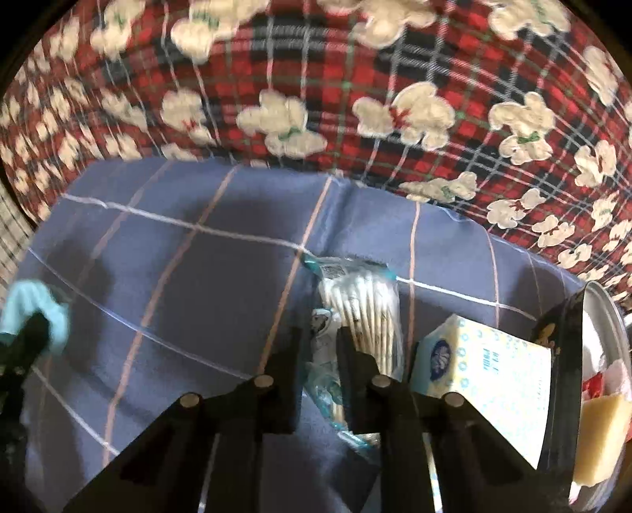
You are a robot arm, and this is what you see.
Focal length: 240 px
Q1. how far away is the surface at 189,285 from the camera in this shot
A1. 152mm.

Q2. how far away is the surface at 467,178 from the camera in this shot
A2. 180mm.

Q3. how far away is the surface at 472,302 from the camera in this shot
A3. 172mm.

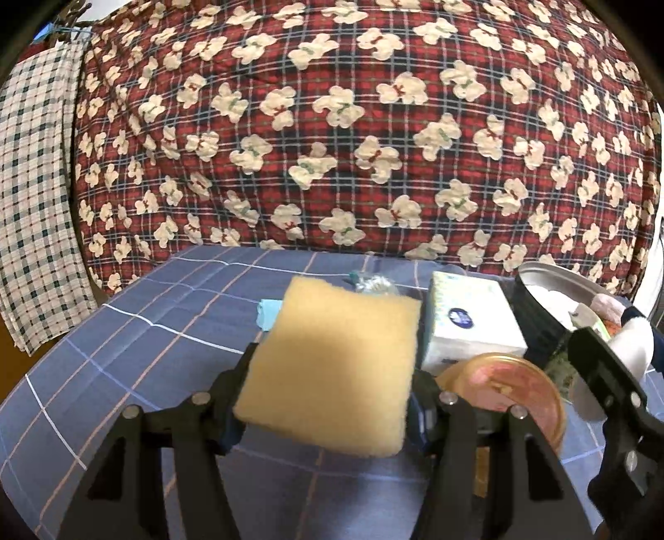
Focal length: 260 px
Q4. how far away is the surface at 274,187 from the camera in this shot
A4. 405mm.

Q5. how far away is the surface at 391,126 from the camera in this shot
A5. 322mm.

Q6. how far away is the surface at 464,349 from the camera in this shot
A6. 185mm.

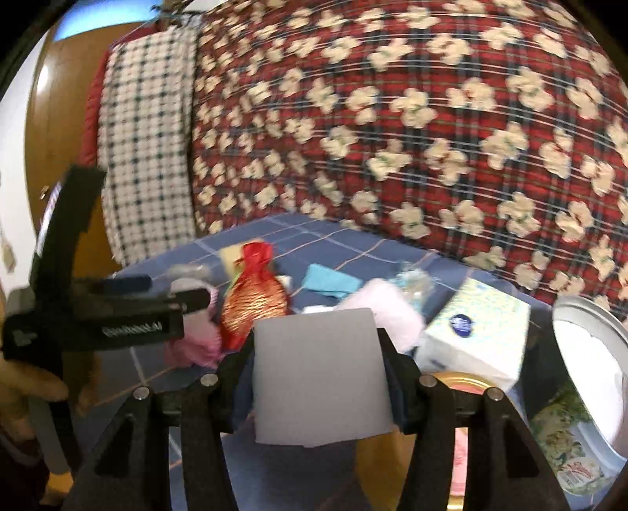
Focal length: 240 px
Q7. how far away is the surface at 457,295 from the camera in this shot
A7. 216mm.

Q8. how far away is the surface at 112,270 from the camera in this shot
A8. 783mm.

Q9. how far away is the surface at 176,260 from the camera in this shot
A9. 370mm.

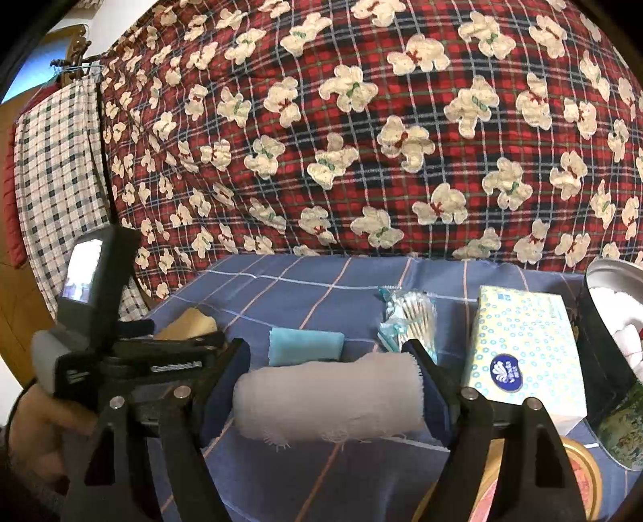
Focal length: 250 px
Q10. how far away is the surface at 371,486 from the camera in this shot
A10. 112mm.

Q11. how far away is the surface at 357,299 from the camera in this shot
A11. 300mm.

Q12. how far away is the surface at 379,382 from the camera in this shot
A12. 85mm.

